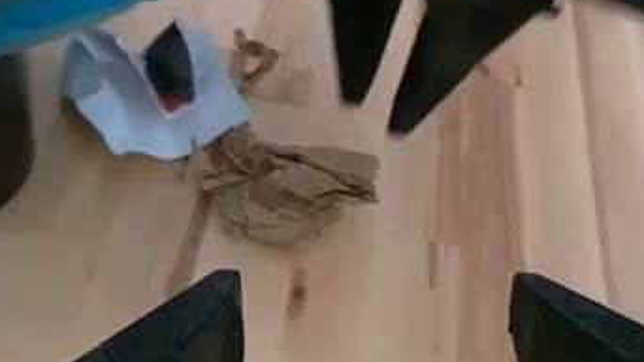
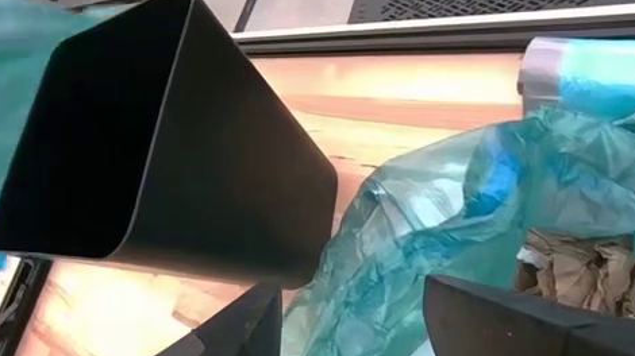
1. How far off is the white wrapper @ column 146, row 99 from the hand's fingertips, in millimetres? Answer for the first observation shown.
Approx. 242 mm.
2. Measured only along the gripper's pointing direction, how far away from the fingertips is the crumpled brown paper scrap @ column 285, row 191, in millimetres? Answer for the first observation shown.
Approx. 181 mm.
